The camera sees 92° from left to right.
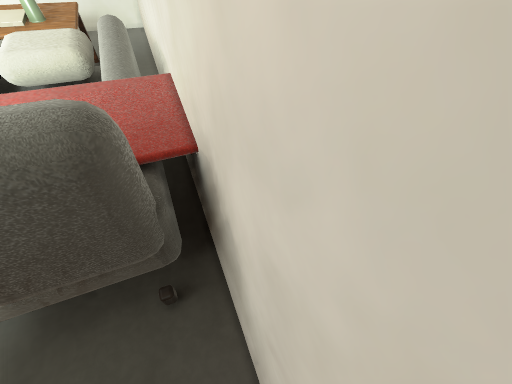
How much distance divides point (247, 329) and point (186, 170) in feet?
3.920

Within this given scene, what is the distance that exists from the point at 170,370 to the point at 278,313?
1019 millimetres

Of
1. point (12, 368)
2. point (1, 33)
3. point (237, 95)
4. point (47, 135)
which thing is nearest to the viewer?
point (237, 95)

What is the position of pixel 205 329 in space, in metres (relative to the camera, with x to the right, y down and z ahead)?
(-0.252, 0.685, 1.223)

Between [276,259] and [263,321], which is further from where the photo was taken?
[263,321]

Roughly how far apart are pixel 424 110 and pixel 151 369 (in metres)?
1.424

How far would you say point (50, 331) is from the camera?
1.170 metres

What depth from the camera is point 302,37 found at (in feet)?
0.516

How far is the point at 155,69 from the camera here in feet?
8.529

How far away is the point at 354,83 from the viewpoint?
0.417 ft

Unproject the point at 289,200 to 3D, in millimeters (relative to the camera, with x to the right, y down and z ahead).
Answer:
(34, 9, 246)

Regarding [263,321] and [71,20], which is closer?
[263,321]

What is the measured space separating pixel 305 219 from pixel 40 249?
0.742 metres

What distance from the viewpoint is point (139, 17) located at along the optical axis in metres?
3.080

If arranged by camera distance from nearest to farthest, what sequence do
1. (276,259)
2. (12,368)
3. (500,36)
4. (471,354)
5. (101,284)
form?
(500,36), (471,354), (276,259), (101,284), (12,368)

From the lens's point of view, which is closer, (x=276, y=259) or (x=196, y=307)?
(x=276, y=259)

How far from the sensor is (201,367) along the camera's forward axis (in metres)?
1.132

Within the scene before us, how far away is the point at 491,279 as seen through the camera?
0.091 metres

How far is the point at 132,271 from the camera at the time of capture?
1.029m

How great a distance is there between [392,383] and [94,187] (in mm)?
615

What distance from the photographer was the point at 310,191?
0.660 feet

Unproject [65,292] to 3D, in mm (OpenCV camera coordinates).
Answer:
(-740, 391, 953)

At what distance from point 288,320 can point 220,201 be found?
423 mm
